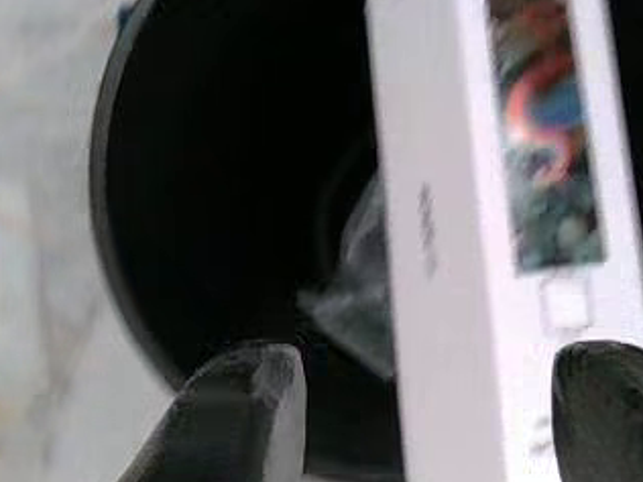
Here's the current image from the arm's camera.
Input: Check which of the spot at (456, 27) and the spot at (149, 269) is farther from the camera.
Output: The spot at (149, 269)
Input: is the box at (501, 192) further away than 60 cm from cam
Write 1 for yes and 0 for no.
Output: 0
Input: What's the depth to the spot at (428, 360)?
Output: About 34.2 cm
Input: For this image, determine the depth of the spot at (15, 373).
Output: About 74.8 cm
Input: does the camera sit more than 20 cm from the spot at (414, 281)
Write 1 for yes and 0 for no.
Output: 1
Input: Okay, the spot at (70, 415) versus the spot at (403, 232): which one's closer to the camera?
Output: The spot at (403, 232)
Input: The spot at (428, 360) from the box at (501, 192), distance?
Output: About 7.6 cm
